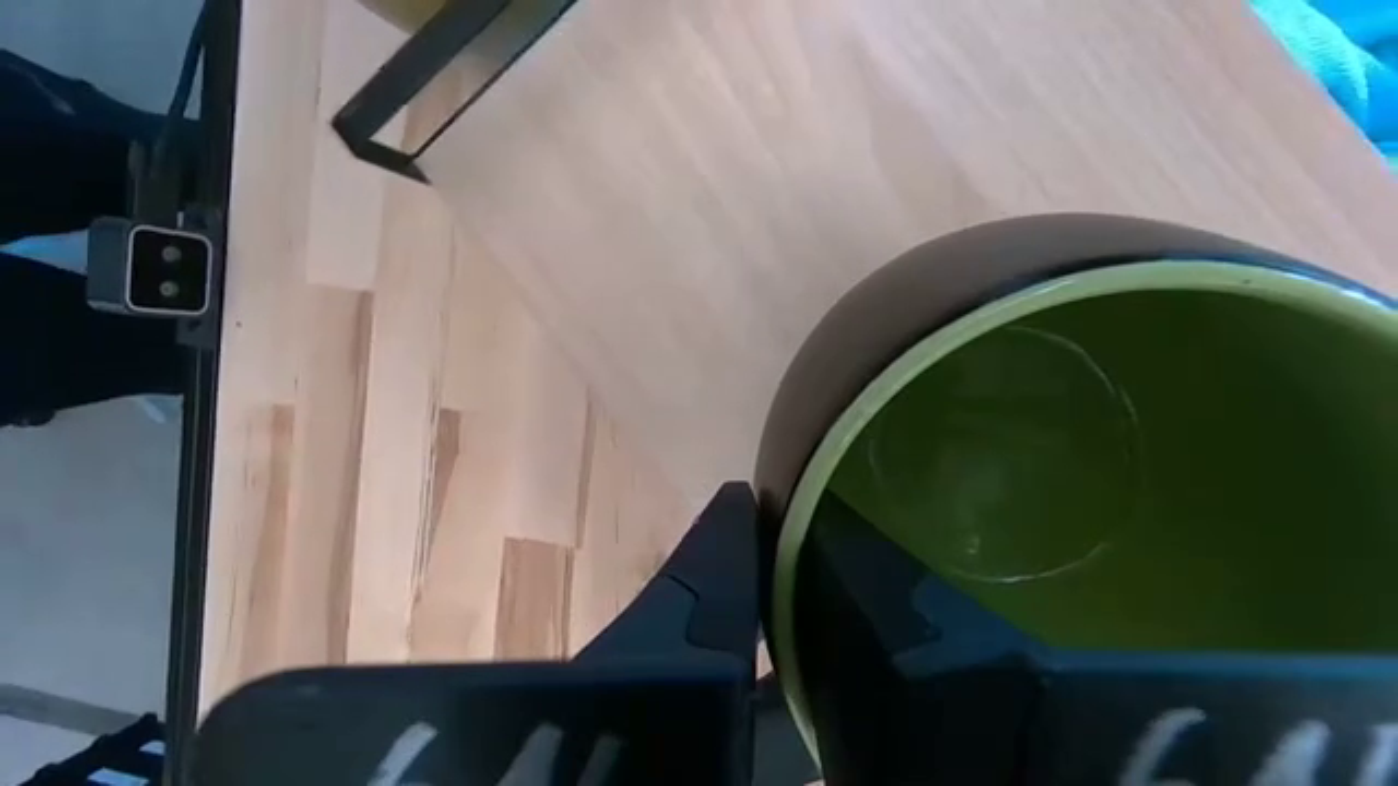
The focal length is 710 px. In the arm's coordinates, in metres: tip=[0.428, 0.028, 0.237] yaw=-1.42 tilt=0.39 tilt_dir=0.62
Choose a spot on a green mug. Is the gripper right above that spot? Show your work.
Green mug: pixel (1084, 405)
Going straight down, the gripper lands at: (812, 454)
Offset right in the image: about 0.057 m
Offset up in the image: about 0.017 m
Image right, in the arm's axes = (cos(yaw), sin(yaw)) = (cos(-1.42), sin(-1.42)) = (0.150, -0.989)
Image up, in the arm's axes = (-sin(yaw), cos(yaw)) = (0.989, 0.150)
Move = offset right * image right + offset up * image up = 0.057 * (0.150, -0.989) + 0.017 * (0.989, 0.150) = (0.025, -0.054) m
Target = tip + move = (0.428, 0.028) + (0.025, -0.054) = (0.453, -0.026) m
Distance to move = sqrt(0.025^2 + (-0.054)^2) = 0.060 m
Lined up (within 0.02 m)? 0.060 >= 0.02, so no
